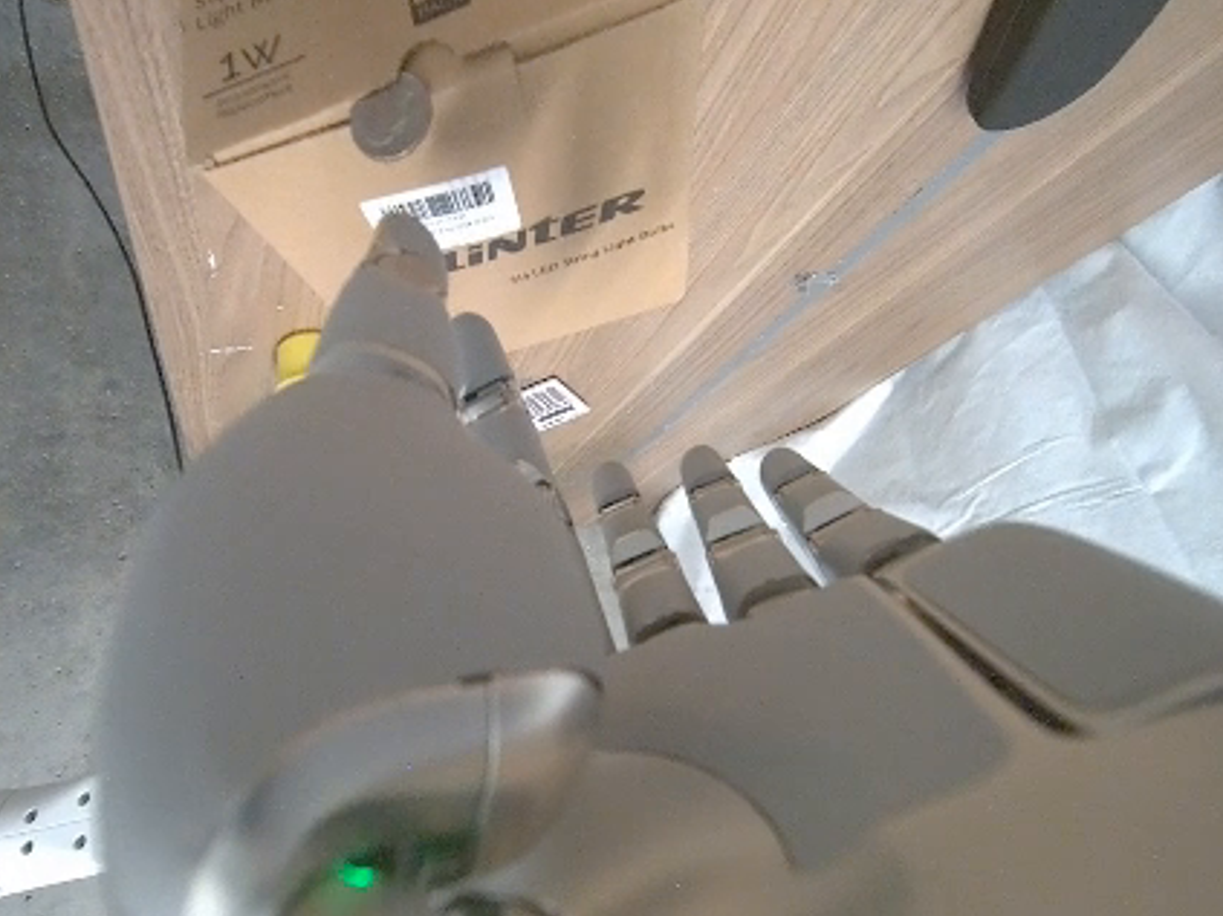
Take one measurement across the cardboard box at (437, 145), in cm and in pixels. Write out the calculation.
Real size ≈ 15.3 cm
Edges: (189, 145), (689, 145)
Apparent size = 689 - 189 = 500 px
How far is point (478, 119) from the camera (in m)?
0.185
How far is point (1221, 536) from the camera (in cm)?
51.7
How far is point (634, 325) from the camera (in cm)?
50.1
